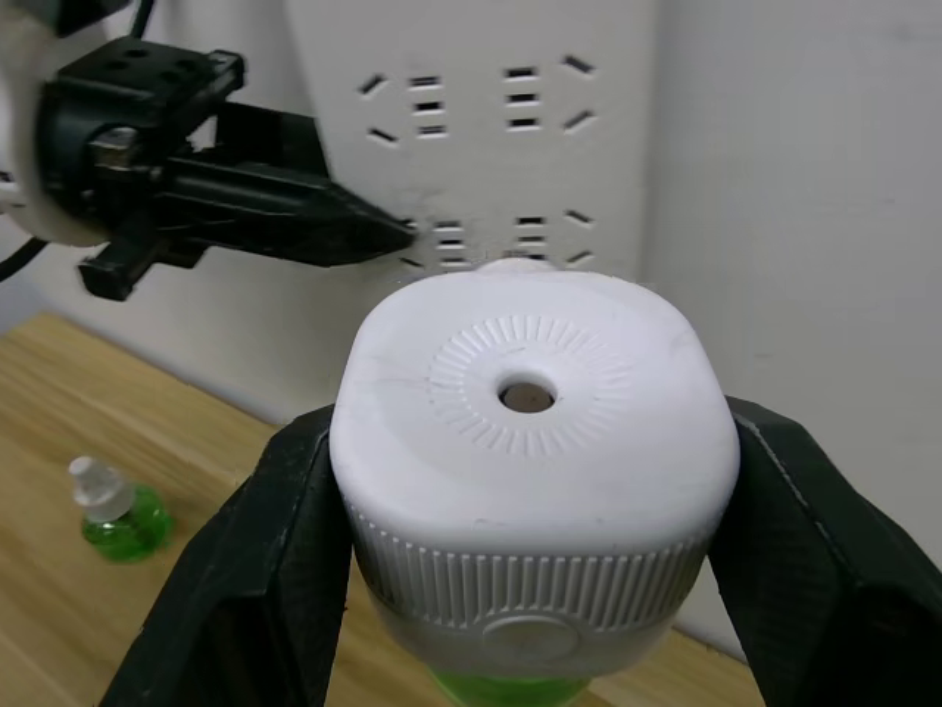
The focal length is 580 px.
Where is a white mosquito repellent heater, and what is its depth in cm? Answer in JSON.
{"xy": [530, 426], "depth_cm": 7.8}
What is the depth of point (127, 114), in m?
0.16
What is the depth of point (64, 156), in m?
0.16
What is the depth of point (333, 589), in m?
0.07
